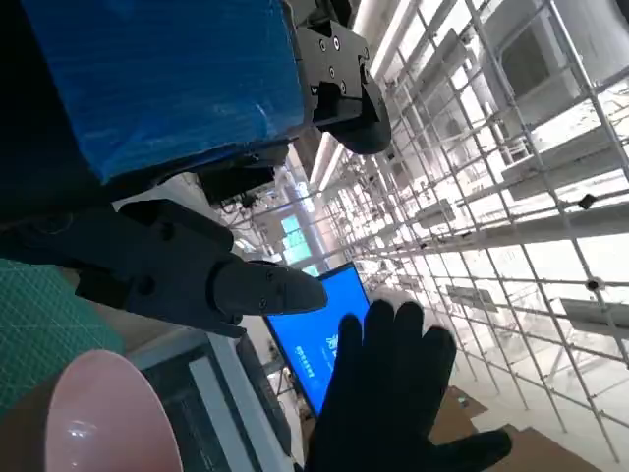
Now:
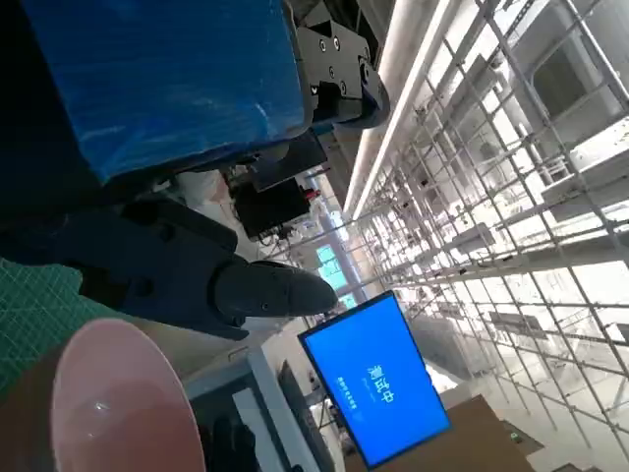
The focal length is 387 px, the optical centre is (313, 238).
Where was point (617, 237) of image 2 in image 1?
[567, 217]
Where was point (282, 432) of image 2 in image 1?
[239, 400]
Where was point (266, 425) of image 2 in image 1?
[223, 393]
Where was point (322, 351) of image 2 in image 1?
[282, 321]
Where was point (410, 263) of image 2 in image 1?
[373, 236]
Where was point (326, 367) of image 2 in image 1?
[286, 338]
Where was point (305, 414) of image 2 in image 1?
[262, 382]
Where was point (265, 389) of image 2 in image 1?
[223, 359]
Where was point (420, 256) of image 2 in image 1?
[383, 229]
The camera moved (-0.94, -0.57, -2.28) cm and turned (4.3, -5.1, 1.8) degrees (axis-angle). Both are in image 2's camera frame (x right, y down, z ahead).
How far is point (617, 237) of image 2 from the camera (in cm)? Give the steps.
In image 1: (567, 217)
Lens distortion: small
Corrected for the turn = (567, 217) rotated by (-4.3, 5.1, -1.8) degrees = (618, 237)
Parallax in x = 618 - 617 = 1 px, too small to triangulate
Estimated depth ≈ 298.5 cm
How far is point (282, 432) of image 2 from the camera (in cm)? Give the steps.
In image 1: (239, 400)
Lens distortion: small
Corrected for the turn = (239, 400) rotated by (-4.3, 5.1, -1.8) degrees = (278, 435)
Parallax in x = 278 - 282 = -4 px, too small to triangulate
Estimated depth ≈ 101.5 cm
